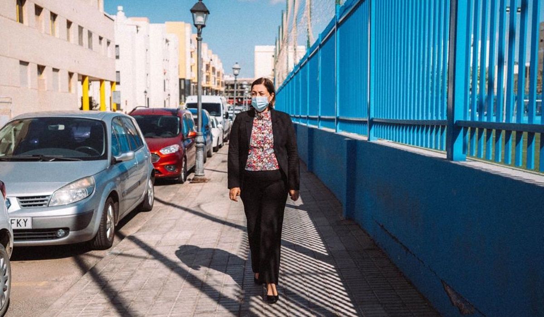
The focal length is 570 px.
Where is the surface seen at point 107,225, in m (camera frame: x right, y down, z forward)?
(-1.92, 0.78, 6.71)

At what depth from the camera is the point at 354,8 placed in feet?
27.0

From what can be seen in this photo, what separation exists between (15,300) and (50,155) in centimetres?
240

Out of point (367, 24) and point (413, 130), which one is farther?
point (367, 24)

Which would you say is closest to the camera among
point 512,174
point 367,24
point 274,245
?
point 512,174

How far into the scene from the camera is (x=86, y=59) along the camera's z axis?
35312 millimetres

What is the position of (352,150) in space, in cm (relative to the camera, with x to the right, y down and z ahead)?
(109, -11, 770)

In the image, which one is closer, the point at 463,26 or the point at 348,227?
the point at 463,26

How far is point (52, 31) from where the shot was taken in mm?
30188

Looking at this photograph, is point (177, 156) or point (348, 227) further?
point (177, 156)

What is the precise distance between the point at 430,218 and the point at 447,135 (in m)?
0.67

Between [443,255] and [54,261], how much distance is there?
418 cm

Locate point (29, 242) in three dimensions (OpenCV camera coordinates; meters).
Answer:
(-2.51, 0.86, 5.92)

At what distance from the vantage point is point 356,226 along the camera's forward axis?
750cm

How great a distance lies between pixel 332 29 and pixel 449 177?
22.9 feet

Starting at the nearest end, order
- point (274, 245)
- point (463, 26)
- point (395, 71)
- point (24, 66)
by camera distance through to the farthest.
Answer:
point (463, 26) < point (274, 245) < point (395, 71) < point (24, 66)

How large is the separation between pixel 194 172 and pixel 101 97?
25836mm

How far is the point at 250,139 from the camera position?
4578 mm

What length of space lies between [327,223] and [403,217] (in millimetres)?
2755

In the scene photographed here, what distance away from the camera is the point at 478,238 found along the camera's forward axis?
11.2ft

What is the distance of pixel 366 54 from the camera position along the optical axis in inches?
290

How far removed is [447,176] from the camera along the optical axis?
3.93 meters

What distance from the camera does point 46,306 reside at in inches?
183
